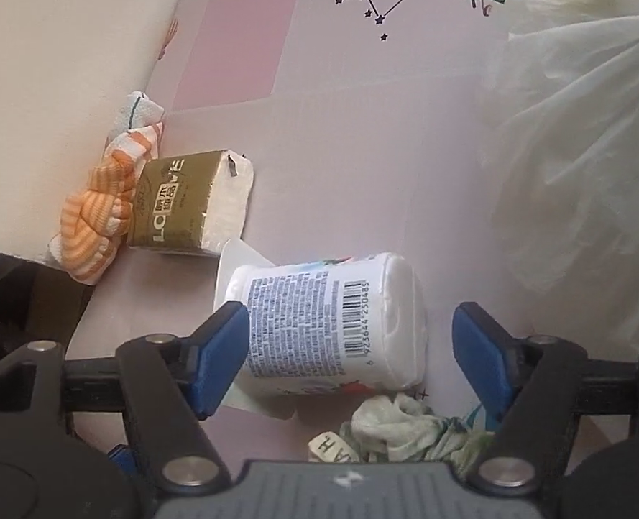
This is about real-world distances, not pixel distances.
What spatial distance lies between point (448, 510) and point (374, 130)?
20.3cm

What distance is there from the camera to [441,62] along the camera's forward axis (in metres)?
0.22

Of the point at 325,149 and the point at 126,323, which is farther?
the point at 126,323

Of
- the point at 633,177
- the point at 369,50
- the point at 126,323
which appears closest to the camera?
the point at 633,177

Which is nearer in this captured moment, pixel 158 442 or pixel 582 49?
pixel 158 442

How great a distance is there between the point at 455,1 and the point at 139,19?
25.3cm

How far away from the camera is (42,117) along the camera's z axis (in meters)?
0.32

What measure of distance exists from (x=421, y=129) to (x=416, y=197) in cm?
3.1

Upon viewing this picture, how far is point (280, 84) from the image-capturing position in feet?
0.92

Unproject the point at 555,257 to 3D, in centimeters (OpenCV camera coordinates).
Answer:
(6.2, 0.1, 13.1)

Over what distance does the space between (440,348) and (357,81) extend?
13.3cm

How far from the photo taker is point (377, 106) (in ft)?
0.78

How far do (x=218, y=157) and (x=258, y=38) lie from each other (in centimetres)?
9.2

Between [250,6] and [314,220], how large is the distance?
164mm

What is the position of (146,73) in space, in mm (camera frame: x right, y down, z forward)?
(-134, -139, 378)

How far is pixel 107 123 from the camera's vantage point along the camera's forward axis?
362 millimetres

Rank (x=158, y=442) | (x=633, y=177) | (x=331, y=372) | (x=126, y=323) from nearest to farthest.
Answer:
(x=158, y=442)
(x=633, y=177)
(x=331, y=372)
(x=126, y=323)

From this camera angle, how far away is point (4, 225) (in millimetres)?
312

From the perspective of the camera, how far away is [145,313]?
0.31 meters

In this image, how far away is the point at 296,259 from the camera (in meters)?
0.25

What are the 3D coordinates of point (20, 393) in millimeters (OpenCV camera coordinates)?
(-51, 24, 79)

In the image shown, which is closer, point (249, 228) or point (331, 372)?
point (331, 372)

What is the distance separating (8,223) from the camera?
1.030ft
